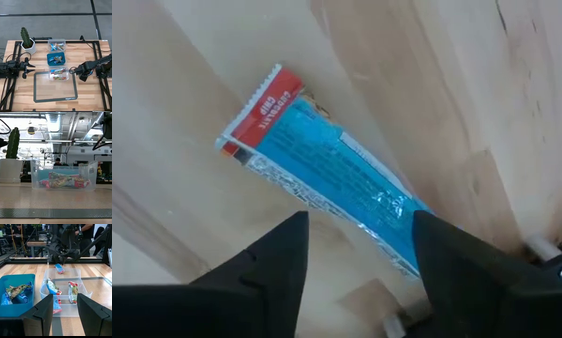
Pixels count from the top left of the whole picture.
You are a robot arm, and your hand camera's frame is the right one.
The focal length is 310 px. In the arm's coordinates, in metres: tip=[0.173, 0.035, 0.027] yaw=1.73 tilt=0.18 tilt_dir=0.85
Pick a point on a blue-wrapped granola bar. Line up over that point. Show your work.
Blue-wrapped granola bar: at (323, 169)
Going straight down, the gripper lands at: (350, 182)
Gap right in the picture ≈ -0.012 m
Gap up in the picture ≈ 0.008 m
Picture right, in the arm's axes = (cos(yaw), sin(yaw)) = (cos(1.73), sin(1.73)) = (-0.159, 0.987)
Picture up, in the arm's axes = (-sin(yaw), cos(yaw)) = (-0.987, -0.159)
Move = gap right * picture right + gap up * picture up = -0.012 * (-0.159, 0.987) + 0.008 * (-0.987, -0.159) = (-0.006, -0.013) m
Target = tip + move = (0.173, 0.035) + (-0.006, -0.013) = (0.167, 0.022) m
Distance to move = sqrt((-0.006)^2 + (-0.013)^2) = 0.014 m
Lined up before the move (within 0.02 m)? 0.014 < 0.02, so yes
